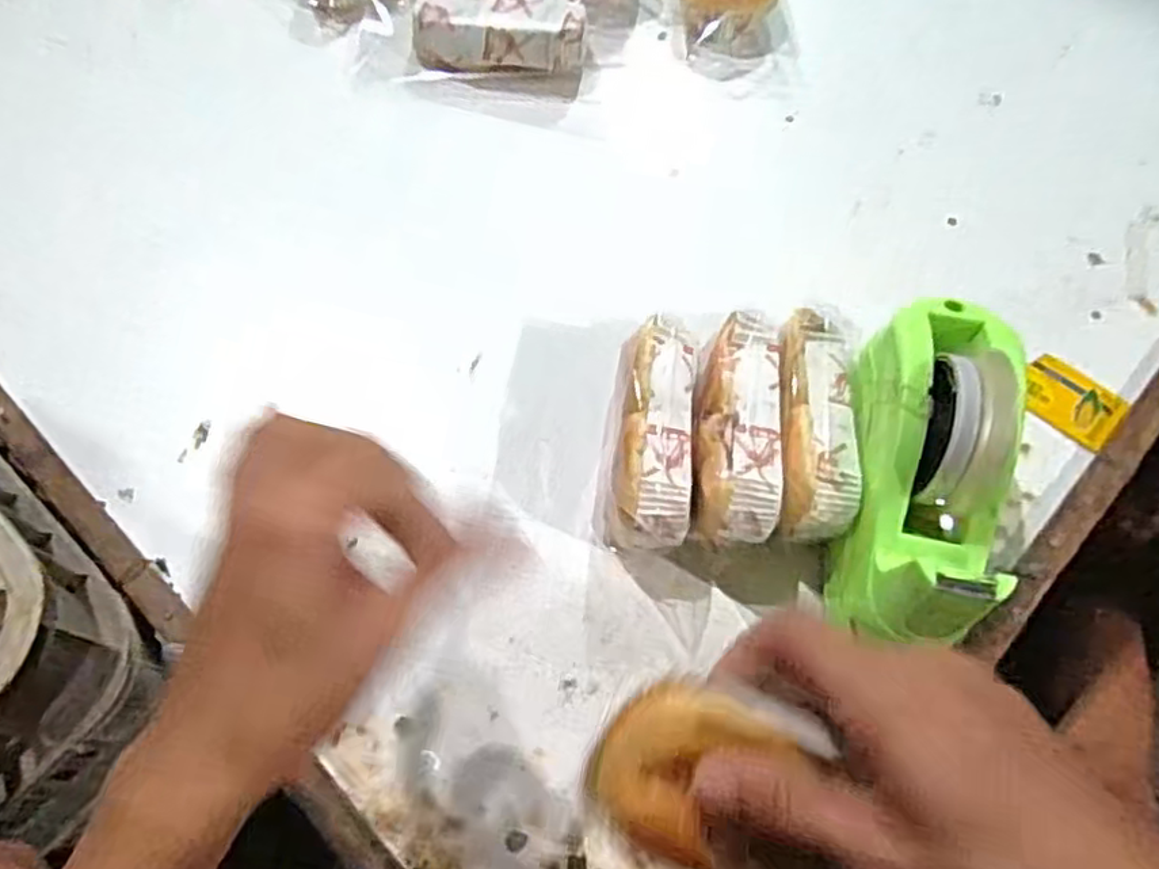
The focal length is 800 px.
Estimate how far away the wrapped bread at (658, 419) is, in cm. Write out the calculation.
Edges: (661, 316), (646, 550)
True size ≈ 14.1 cm
Size in pixels = √((661 - 646)² + (550 - 316)²) = 234 px
Distance from the camera = focal length × true size / size in pixels = 800 × 14.1 / 234 = 48.2 cm
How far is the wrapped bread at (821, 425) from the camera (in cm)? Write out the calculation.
Edges: (822, 309), (819, 541)
True size ≈ 14.2 cm
Size in pixels = √((822 - 819)² + (541 - 309)²) = 232 px
Distance from the camera = focal length × true size / size in pixels = 800 × 14.2 / 232 = 49.0 cm
